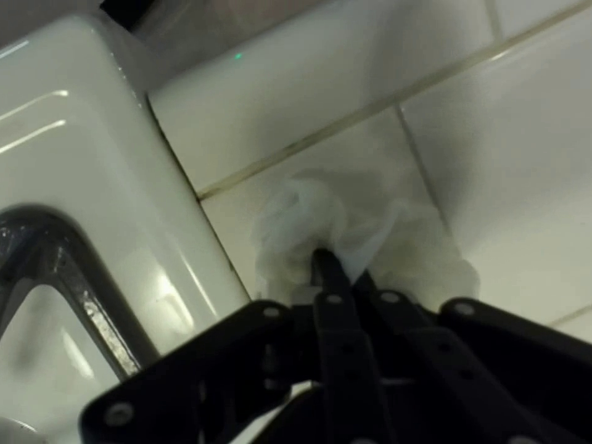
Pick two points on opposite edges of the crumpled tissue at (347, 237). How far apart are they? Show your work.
Physical size ≈ 7.7 cm
Edges: (252, 235), (454, 241)
Size in the image = √((454 - 252)² + (241 - 235)²) = 202 px
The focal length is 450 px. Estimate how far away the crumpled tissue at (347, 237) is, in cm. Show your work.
Depth = focal length × physical size / size in the image = 450 × 7.7 / 202 = 17.2 cm
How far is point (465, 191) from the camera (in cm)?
17.0
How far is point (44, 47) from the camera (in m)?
0.149
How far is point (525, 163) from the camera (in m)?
0.168
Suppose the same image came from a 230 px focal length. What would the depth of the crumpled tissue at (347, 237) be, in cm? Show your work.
Depth = focal length × physical size / size in the image = 230 × 7.7 / 202 = 8.8 cm
